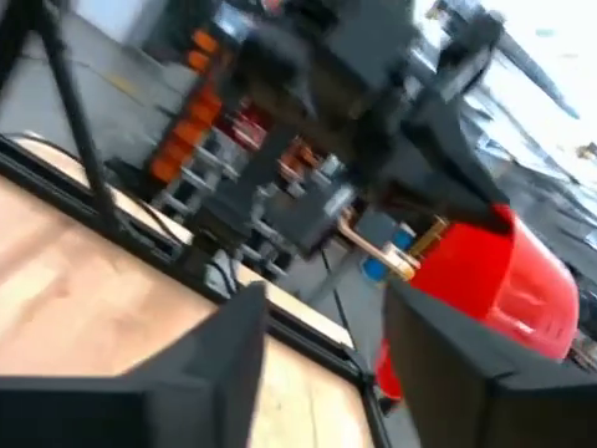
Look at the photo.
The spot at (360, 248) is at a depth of 2.635 metres.
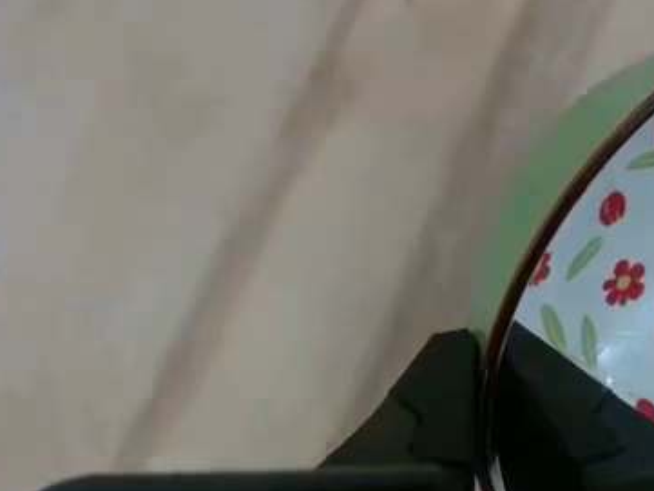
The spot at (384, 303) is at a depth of 0.160 metres.
